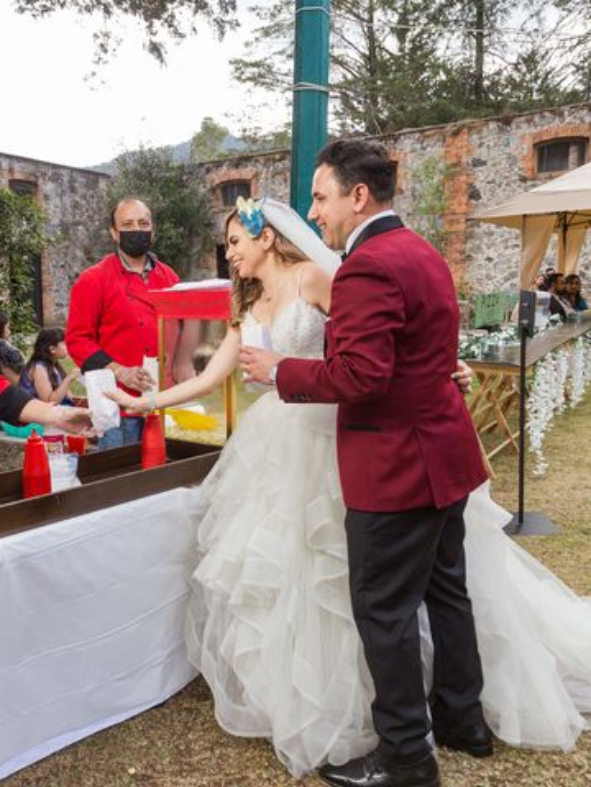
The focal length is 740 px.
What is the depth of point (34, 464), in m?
2.428
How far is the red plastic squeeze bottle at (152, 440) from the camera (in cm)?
285.5
